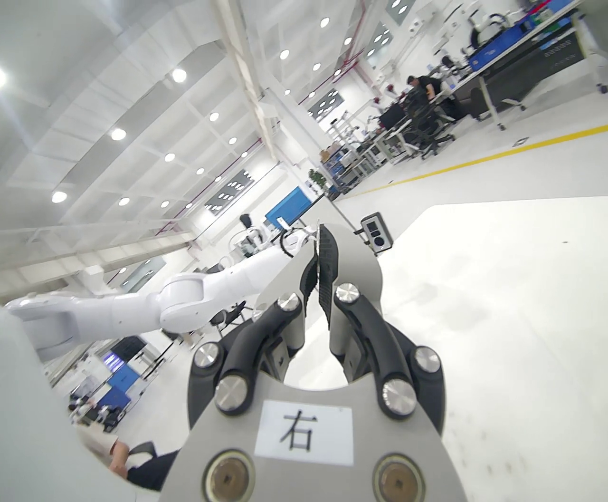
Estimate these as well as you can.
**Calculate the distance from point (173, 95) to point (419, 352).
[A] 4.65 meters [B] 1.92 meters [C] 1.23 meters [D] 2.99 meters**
[A] 4.65 meters

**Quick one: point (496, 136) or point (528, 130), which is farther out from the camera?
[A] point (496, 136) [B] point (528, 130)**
[A] point (496, 136)

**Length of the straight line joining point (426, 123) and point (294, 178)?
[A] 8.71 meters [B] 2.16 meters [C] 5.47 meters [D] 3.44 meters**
[D] 3.44 meters

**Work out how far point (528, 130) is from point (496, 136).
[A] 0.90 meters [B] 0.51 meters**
[B] 0.51 meters

